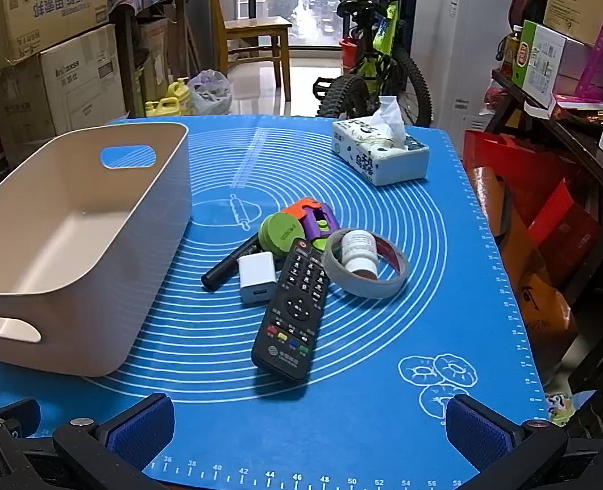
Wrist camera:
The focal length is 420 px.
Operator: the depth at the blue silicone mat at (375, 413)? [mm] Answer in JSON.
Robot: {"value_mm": 314}
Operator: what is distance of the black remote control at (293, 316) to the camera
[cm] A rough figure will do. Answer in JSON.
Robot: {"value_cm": 36}
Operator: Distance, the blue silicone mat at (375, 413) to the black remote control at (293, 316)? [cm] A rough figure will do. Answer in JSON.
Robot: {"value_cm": 11}
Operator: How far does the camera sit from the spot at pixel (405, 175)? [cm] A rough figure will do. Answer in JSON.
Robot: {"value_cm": 60}
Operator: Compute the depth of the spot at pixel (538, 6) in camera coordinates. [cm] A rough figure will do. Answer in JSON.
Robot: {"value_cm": 105}
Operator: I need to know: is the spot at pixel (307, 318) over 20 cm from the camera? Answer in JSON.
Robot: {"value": true}
